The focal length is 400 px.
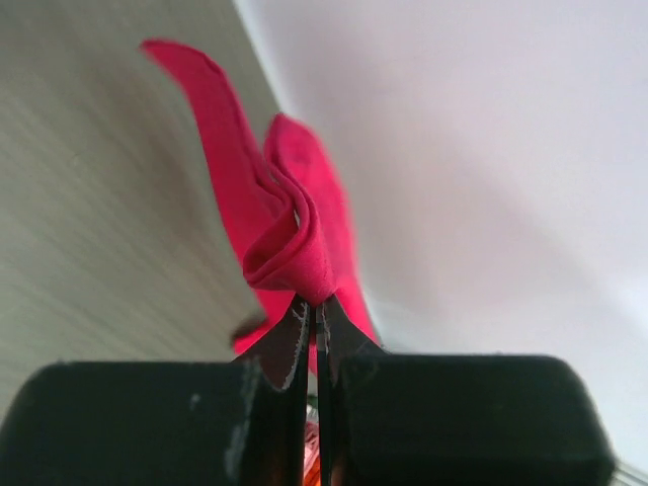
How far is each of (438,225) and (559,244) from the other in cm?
14.0

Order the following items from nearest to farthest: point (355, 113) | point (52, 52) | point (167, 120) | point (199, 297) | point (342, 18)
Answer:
1. point (52, 52)
2. point (342, 18)
3. point (167, 120)
4. point (355, 113)
5. point (199, 297)

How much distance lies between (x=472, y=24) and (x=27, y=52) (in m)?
0.33

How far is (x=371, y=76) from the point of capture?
1.286 ft

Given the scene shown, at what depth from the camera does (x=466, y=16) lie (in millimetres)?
300

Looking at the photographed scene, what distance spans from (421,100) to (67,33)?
30.4cm

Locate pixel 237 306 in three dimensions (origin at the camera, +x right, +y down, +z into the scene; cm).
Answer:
(-12.1, 8.4, 54.8)

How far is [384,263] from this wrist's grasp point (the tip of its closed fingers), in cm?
53.6

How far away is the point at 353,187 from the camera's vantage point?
55.5 centimetres

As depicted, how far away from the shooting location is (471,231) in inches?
19.21

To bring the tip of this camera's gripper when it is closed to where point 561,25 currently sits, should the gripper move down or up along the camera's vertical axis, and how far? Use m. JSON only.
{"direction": "up", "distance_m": 0.169}

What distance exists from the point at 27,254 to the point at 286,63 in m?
0.32

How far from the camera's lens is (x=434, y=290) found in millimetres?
650

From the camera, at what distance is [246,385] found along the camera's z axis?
3.3 centimetres

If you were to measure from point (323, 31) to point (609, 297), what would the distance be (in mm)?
419

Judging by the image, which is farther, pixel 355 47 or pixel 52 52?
pixel 355 47

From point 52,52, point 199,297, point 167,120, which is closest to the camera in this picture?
point 52,52

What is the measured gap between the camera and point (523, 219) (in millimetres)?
423

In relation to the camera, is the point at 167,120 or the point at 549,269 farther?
the point at 549,269

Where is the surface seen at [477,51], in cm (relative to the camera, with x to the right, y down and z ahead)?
(12.2, -15.5, 31.5)

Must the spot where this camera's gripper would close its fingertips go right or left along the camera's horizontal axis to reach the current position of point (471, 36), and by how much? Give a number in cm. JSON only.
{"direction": "right", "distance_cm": 11.8}

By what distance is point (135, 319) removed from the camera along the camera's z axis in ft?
1.40

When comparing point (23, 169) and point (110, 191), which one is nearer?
point (23, 169)

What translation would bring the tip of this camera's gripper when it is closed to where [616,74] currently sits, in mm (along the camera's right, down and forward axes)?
(206, -137, 124)

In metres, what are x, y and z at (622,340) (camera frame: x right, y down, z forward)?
(0.366, 0.118, 0.484)

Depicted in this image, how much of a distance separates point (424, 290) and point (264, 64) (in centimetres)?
42.7

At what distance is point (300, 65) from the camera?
0.43m
